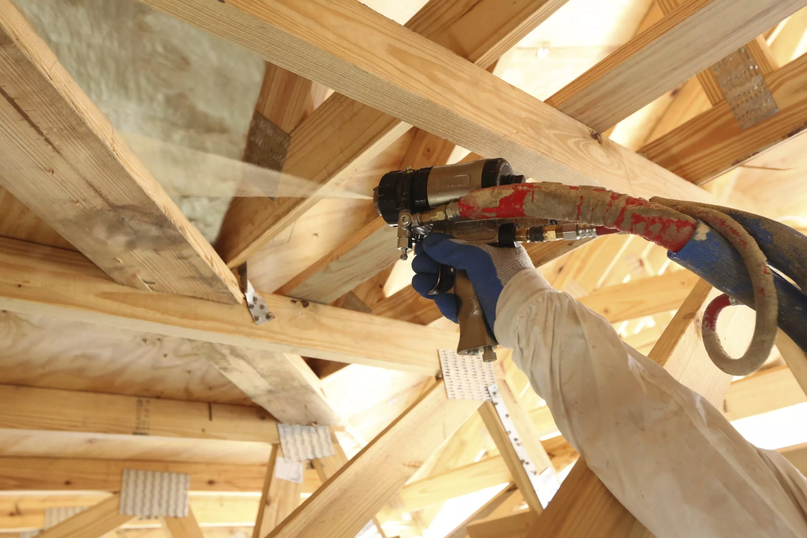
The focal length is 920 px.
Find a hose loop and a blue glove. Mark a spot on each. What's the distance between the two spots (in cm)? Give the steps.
Hose loop: at (759, 297), depth ≈ 74.5 cm
Blue glove: at (474, 264), depth ≈ 103.2 cm
Gap across the image ≈ 21.0 cm
Depth gap = 103.2 - 74.5 = 28.7 cm
Distance = √(gap across the image² + depth gap²) = √(21.0² + 28.7²) = 35.6 cm
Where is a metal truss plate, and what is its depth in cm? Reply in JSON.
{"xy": [745, 88], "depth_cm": 129.6}
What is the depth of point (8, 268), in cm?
126.2
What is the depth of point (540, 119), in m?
1.157
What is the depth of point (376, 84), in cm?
97.6
